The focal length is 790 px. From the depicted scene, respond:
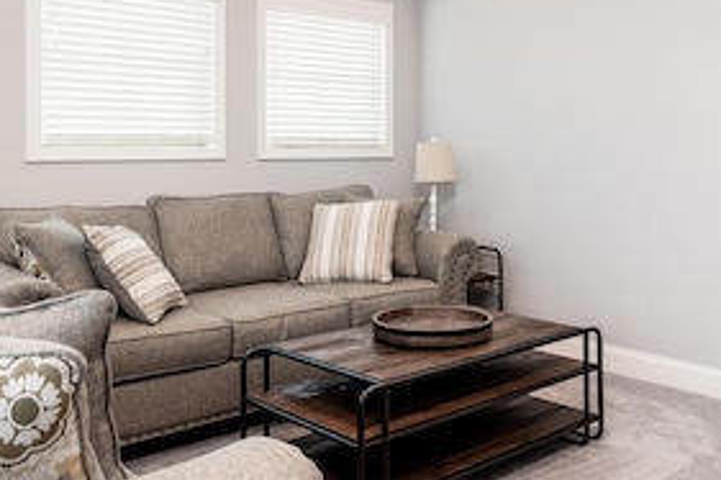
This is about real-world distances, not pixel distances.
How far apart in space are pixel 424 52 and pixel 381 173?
0.86 metres

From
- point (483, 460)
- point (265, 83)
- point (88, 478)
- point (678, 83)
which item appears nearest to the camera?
point (88, 478)

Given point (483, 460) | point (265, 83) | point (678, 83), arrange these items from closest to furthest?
point (483, 460)
point (678, 83)
point (265, 83)

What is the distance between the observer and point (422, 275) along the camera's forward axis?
422 cm

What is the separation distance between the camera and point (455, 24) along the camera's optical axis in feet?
15.8

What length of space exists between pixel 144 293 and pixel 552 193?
2.23 m

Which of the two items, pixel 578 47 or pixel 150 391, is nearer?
pixel 150 391

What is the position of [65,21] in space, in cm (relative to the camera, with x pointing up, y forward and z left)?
(106, 382, 140)

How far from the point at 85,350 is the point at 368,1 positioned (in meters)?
3.93

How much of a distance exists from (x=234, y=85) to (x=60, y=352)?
3475 millimetres

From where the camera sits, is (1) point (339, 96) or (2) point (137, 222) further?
(1) point (339, 96)

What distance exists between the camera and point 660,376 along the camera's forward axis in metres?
3.84

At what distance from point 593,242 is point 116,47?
2.65m

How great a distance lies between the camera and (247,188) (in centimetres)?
450

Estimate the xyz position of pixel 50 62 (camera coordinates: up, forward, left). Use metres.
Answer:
(0.85, 3.81, 1.45)

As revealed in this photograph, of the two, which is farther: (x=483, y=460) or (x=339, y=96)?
(x=339, y=96)

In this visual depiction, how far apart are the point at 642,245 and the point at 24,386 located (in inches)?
133

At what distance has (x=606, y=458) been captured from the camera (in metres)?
2.99

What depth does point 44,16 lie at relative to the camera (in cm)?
376

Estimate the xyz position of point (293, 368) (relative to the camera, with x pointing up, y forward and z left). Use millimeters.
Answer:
(-528, 3437, 267)

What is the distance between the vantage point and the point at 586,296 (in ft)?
13.7

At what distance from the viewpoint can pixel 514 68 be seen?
4433 millimetres

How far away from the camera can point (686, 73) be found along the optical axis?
3.59 m
